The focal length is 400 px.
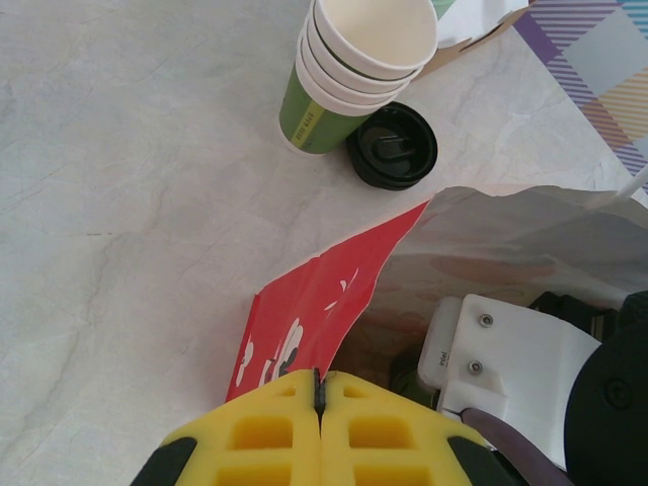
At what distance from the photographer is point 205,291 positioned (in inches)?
12.87

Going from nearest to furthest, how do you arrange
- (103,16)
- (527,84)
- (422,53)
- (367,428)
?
(367,428) < (422,53) < (103,16) < (527,84)

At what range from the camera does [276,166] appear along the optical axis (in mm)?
377

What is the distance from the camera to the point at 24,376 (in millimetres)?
272

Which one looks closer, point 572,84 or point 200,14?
point 200,14

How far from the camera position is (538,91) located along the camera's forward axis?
0.537 m

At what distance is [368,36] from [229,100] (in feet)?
0.572

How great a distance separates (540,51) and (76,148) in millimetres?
662

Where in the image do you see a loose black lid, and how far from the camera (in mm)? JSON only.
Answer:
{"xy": [393, 147], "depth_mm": 403}

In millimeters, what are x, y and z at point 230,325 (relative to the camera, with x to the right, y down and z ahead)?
(-72, 67, 327)

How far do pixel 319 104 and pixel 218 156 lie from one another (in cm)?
11.3

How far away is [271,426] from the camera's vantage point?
0.072 meters

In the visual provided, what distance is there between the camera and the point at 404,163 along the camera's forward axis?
15.85 inches

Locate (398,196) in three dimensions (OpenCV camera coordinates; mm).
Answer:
(84, -49, 415)

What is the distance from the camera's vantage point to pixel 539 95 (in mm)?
536

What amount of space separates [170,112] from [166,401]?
244 millimetres

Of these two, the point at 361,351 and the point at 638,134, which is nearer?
the point at 361,351

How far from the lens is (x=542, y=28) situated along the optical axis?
600 millimetres
